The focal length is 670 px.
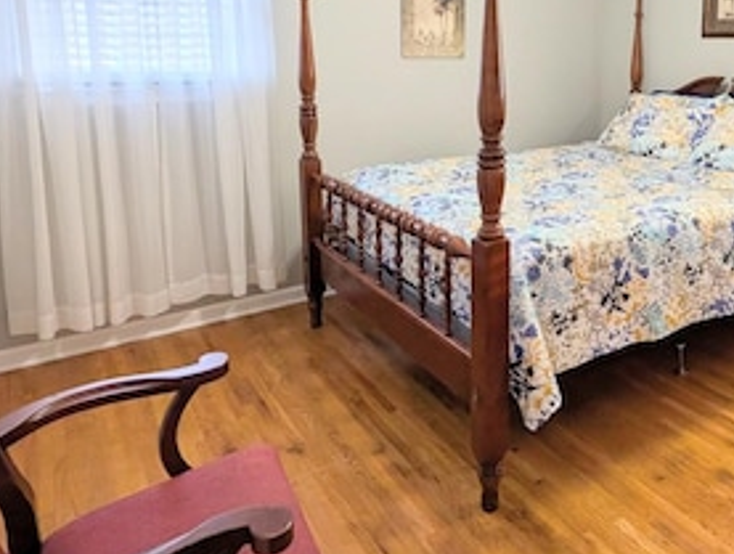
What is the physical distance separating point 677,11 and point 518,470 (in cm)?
290

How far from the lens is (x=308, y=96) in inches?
125

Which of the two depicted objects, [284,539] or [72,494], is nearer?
[284,539]

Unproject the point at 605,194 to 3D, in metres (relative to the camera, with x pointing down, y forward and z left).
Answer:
(-0.35, 2.76, -1.03)

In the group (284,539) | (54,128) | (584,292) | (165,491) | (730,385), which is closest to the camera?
(284,539)

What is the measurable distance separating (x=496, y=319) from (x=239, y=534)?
1.04 metres

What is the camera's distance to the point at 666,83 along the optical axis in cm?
380

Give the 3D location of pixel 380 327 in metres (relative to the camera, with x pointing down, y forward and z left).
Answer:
(0.17, 2.79, -0.09)

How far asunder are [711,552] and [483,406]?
751mm

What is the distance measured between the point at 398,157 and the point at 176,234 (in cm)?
120

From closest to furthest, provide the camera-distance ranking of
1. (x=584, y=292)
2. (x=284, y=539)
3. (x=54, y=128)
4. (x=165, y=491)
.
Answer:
(x=284, y=539) < (x=165, y=491) < (x=584, y=292) < (x=54, y=128)

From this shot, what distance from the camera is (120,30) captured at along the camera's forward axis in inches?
121

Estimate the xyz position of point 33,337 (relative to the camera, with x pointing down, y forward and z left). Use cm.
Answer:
(20, 346, 135)

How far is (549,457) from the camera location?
238 cm

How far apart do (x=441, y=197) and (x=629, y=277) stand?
902 mm

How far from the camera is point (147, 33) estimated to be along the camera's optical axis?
3120 millimetres

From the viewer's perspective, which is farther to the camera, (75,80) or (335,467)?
(75,80)

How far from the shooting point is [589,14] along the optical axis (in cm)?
419

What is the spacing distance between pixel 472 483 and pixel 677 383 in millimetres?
1036

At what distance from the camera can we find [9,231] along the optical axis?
3.25 m

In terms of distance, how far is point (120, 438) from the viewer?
2820mm

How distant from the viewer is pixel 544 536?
2.05m
